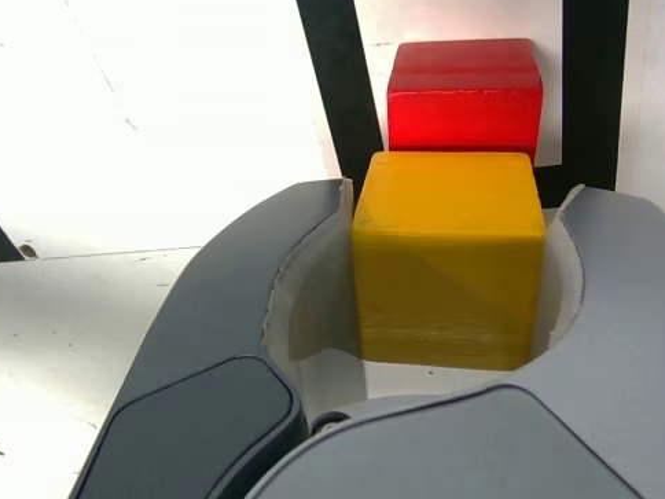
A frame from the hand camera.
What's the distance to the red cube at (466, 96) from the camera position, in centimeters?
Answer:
13.6
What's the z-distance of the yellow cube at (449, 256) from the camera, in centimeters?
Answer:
11.0
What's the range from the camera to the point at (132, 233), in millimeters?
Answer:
243
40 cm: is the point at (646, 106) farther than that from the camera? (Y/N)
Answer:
N
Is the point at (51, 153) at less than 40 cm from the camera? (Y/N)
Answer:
Y
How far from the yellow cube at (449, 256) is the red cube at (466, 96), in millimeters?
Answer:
50
